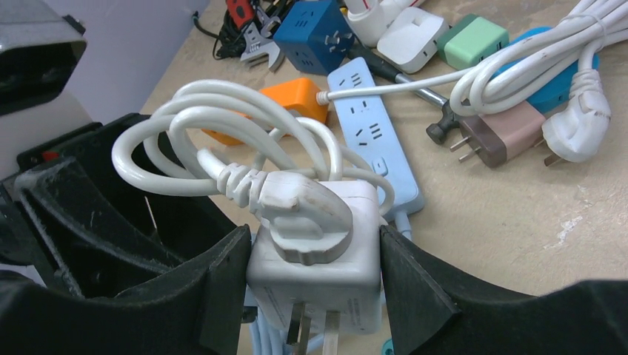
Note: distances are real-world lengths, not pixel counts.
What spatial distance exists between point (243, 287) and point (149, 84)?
62.8 cm

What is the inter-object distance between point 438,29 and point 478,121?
108 millimetres

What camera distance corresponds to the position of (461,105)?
0.216 meters

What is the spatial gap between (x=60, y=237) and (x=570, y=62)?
314 millimetres

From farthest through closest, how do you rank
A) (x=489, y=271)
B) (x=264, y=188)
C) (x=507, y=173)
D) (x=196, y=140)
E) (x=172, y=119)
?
(x=196, y=140) > (x=507, y=173) > (x=489, y=271) > (x=172, y=119) > (x=264, y=188)

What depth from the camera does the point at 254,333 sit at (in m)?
0.234

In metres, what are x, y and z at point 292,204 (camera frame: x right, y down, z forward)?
(-0.010, 0.008, 0.115)

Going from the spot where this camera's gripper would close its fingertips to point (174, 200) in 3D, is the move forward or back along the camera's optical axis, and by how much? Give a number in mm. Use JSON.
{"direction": "forward", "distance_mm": 47}

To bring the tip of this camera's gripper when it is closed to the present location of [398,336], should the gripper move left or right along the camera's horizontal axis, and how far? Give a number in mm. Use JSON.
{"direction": "right", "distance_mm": 30}

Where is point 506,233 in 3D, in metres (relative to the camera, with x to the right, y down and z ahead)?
(0.129, 0.036, 0.222)

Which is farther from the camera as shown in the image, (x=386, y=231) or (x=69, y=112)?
(x=69, y=112)

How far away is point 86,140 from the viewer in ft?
0.512

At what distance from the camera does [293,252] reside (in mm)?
123

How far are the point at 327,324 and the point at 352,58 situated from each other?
1.011ft

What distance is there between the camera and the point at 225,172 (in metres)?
0.127

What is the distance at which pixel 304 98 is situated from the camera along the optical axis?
0.314 meters

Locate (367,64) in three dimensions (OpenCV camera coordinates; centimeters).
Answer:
(5.0, -12.2, 33.5)

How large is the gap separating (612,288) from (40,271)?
21.0cm

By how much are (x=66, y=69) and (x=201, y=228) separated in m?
0.107

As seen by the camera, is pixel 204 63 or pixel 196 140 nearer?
pixel 196 140

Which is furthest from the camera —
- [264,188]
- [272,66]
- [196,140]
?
[196,140]

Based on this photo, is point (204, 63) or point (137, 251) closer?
point (137, 251)

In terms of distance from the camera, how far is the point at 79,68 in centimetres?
54.2

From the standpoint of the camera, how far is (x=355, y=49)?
1.181ft

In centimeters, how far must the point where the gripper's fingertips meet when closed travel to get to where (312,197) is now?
3.8

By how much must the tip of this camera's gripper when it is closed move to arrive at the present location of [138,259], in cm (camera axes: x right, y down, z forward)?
(-8.4, 1.1, 0.3)

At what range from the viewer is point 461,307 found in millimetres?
66
